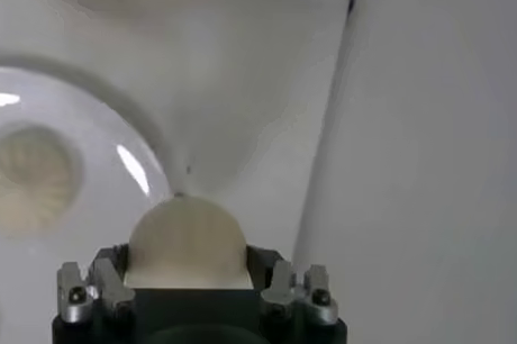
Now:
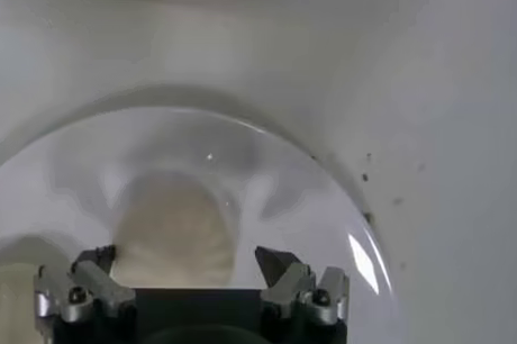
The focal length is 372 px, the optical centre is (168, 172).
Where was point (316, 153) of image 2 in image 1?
[155, 142]
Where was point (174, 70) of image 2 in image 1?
[62, 52]
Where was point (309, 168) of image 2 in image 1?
[145, 150]
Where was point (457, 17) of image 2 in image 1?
[278, 76]
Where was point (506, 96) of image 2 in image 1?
[297, 138]
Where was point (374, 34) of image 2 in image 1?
[219, 70]
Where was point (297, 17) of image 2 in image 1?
[166, 41]
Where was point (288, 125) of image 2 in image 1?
[139, 117]
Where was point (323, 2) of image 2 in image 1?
[187, 36]
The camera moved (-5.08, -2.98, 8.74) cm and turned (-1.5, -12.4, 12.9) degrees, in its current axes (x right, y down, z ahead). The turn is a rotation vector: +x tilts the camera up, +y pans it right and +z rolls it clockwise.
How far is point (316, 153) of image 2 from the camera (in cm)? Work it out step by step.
In image 1: (155, 142)
Lens distortion: small
Corrected for the turn = (155, 142) rotated by (1.5, 12.4, -12.9) degrees = (228, 126)
Disparity in x = 228 − 316 = -88 px
Pixels from centre = 228 − 168 = 60 px
Depth = (focal length × move right − pixels from centre × move ahead) / disparity = (372 × (-5.08) − 60 × 8.74) / (-88) = (-1889.76 − 524.4) / (-88) = -2414.16 / (-88) = 27.4 cm
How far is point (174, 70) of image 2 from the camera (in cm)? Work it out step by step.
In image 1: (62, 52)
Lens distortion: small
Corrected for the turn = (62, 52) rotated by (1.5, 12.4, -12.9) degrees = (120, 64)
Disparity in x = 120 − 174 = -54 px
Pixels from centre = 120 − 168 = -48 px
Depth = (focal length × move right − pixels from centre × move ahead) / disparity = (372 × (-5.08) − (-48) × 8.74) / (-54) = (-1889.76 − (-419.52)) / (-54) = -1470.24 / (-54) = 27.2 cm
